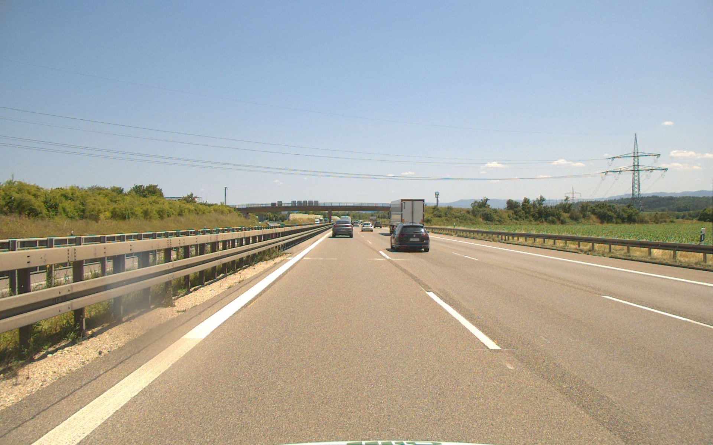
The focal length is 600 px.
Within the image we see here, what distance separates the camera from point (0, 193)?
52878 mm

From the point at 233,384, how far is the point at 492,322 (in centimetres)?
477

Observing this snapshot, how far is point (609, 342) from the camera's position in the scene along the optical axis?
7743 millimetres

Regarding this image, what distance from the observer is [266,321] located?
906cm

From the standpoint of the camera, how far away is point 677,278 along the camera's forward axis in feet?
54.3

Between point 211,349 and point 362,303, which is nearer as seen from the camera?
point 211,349

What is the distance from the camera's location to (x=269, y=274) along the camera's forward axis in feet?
54.7

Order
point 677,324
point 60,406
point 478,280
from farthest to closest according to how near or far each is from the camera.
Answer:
point 478,280
point 677,324
point 60,406

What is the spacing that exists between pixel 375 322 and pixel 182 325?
2.82 metres

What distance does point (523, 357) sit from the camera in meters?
6.79

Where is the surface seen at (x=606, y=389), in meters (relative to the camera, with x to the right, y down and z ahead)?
(2.24, 1.49, 5.48)

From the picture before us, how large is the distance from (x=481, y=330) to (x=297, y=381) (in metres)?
3.47

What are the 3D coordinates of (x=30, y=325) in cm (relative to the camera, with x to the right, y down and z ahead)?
(-375, 115, 677)

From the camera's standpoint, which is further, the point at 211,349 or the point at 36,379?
the point at 211,349

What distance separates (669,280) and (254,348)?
13.0 m

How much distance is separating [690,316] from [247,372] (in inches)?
297

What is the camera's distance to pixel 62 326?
8435mm

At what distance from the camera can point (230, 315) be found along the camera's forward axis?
31.5 ft

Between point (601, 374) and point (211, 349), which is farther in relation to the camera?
point (211, 349)

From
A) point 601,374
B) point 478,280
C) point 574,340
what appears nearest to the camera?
point 601,374

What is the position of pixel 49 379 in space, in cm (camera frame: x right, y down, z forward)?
(-302, 148, 579)

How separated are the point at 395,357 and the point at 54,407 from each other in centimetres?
341

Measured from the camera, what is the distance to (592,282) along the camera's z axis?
15.2 metres
